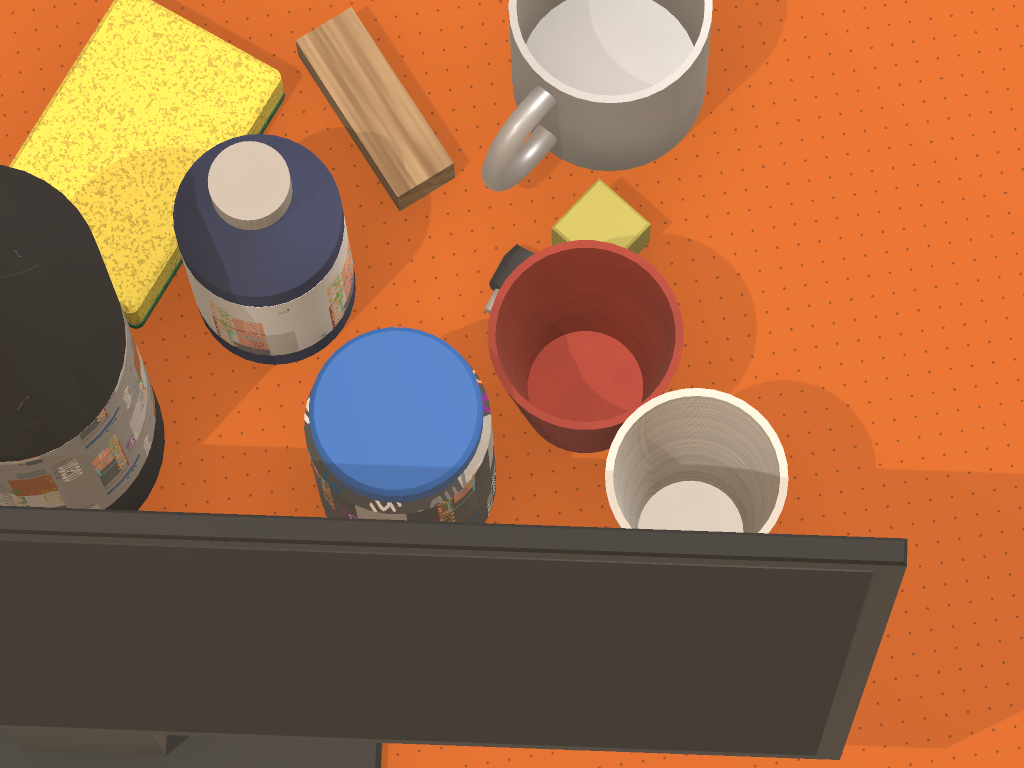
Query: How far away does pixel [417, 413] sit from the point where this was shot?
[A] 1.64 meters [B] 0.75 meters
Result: [A]
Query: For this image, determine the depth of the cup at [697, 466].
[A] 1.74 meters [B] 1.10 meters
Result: [A]
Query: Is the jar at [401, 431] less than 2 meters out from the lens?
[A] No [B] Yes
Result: [B]
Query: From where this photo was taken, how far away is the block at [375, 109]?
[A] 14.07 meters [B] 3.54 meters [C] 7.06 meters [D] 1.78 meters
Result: [D]
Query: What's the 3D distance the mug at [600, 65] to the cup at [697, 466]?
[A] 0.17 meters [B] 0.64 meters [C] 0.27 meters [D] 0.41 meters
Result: [A]
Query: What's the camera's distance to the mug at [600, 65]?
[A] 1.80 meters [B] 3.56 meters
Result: [A]
